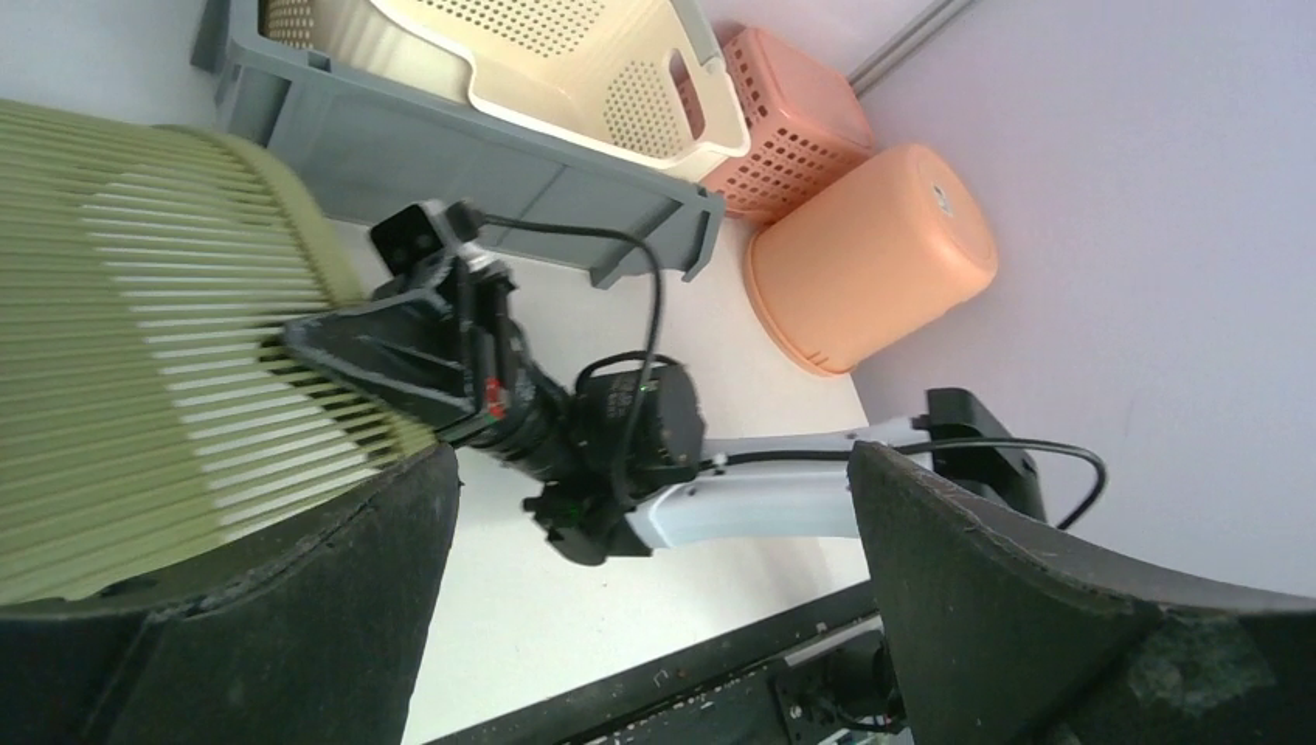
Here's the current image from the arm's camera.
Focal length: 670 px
**Grasp planning: width of the container at (879, 255)?**
20.4 centimeters

**Can you tell how far the green ribbed basket is from the camera?**
20.1 centimeters

**Sanity check: how long is the container at (879, 255) really?**
30.8 centimeters

